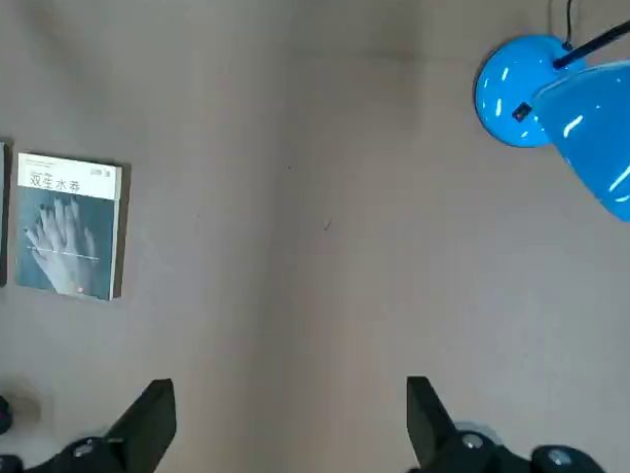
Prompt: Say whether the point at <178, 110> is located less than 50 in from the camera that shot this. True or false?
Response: true

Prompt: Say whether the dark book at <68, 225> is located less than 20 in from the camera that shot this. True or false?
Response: false

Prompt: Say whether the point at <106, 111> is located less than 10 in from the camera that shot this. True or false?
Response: false

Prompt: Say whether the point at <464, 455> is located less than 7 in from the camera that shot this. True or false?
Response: true

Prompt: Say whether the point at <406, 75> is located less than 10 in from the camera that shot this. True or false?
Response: false

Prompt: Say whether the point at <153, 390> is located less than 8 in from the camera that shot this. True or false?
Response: true

